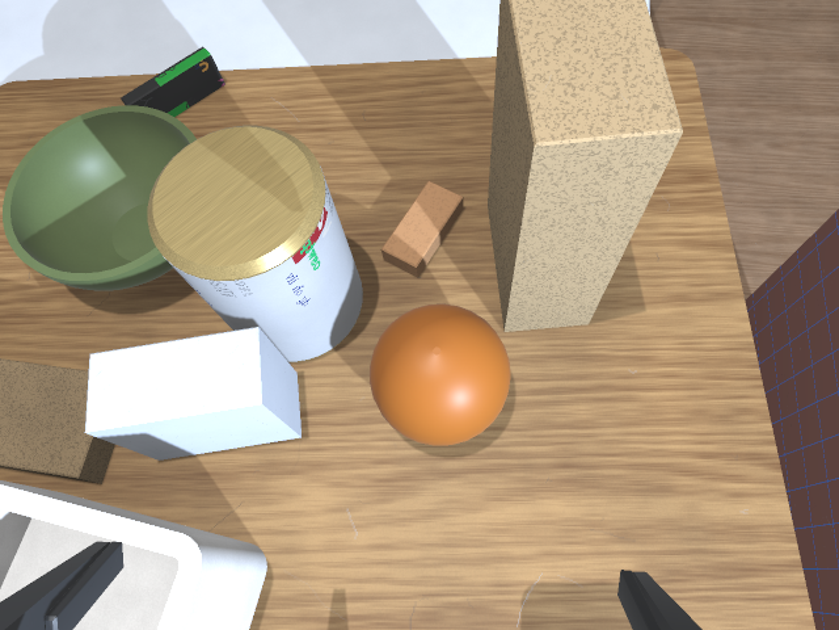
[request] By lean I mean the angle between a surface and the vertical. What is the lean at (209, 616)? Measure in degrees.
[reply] 0 deg.
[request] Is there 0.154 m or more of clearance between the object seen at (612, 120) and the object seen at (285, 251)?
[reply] No.
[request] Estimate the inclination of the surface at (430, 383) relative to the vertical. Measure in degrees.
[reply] 67 deg.
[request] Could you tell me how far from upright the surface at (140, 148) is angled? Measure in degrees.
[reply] 32 deg.
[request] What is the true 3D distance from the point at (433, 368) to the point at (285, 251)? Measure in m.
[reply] 0.078 m.
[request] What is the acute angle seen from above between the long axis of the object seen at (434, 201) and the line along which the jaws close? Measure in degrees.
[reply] 62 deg.
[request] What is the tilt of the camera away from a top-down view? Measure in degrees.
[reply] 23 deg.
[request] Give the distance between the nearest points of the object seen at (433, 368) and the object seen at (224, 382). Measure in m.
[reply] 0.042 m.
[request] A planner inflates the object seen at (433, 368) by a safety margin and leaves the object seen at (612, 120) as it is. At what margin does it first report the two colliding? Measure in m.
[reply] 0.014 m.
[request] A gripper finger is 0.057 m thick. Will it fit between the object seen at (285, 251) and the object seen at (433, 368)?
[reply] No.
